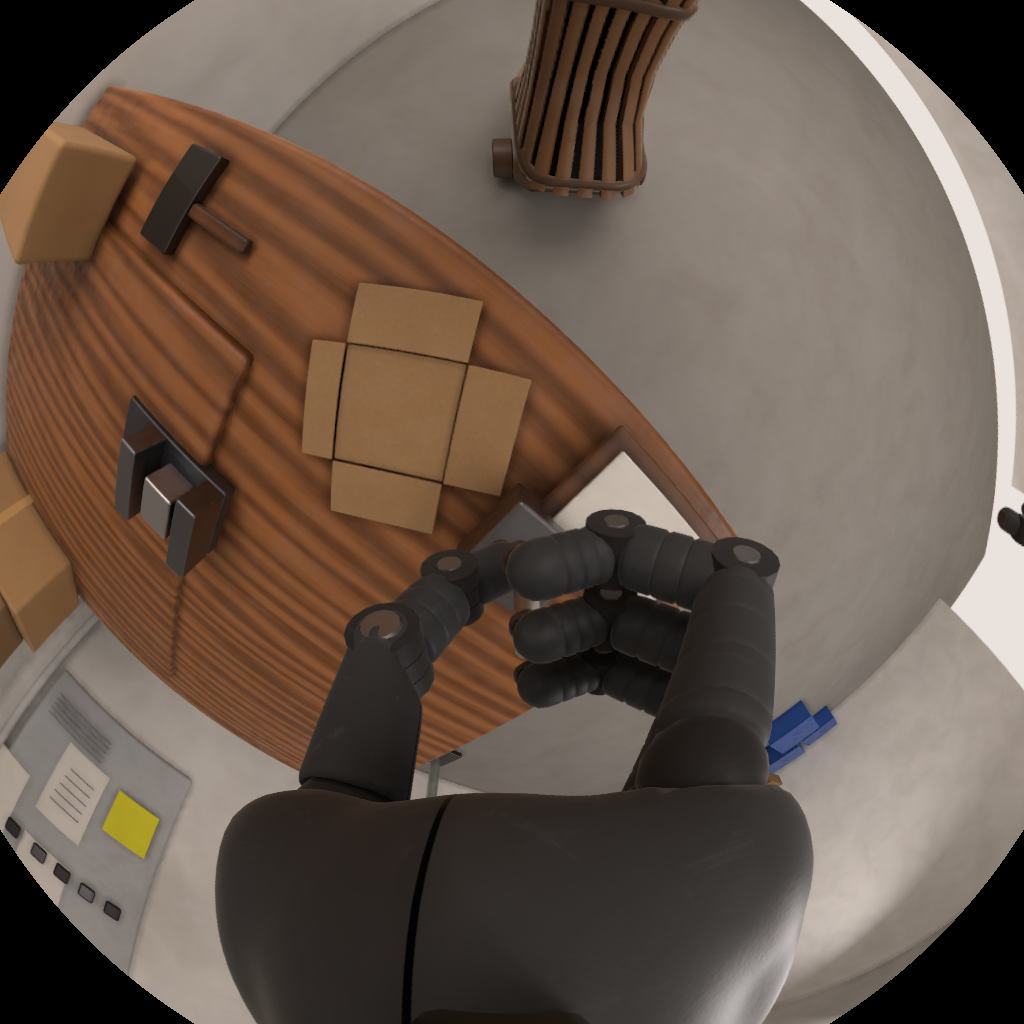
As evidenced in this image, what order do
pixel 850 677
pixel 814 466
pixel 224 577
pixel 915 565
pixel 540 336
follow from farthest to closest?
1. pixel 850 677
2. pixel 915 565
3. pixel 814 466
4. pixel 224 577
5. pixel 540 336

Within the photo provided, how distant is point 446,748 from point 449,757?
1794 mm

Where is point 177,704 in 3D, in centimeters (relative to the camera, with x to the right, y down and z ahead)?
(-202.0, 116.2, 129.8)

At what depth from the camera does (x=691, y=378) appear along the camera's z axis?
3.610 feet

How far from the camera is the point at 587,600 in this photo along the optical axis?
9.8cm

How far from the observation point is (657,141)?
0.706m

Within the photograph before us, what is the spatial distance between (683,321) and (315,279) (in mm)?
1130

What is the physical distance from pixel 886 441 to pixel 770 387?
1011 mm

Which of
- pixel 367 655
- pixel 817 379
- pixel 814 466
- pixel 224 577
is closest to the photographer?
pixel 367 655

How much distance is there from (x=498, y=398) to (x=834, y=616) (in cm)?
269.2

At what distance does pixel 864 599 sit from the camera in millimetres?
1665

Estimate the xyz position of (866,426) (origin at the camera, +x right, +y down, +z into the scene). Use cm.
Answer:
(174.8, -42.2, 114.5)

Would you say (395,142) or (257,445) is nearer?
(257,445)

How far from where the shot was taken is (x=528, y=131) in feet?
1.679

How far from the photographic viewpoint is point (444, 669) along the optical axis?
572 millimetres

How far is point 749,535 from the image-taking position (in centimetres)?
138.4

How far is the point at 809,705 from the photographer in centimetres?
224.2

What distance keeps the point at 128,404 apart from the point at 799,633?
2.982m

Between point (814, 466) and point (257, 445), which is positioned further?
point (814, 466)

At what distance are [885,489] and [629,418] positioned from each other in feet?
7.239

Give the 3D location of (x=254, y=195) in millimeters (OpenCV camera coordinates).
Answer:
(-324, -398, 246)

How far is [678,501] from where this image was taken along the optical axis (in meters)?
0.408
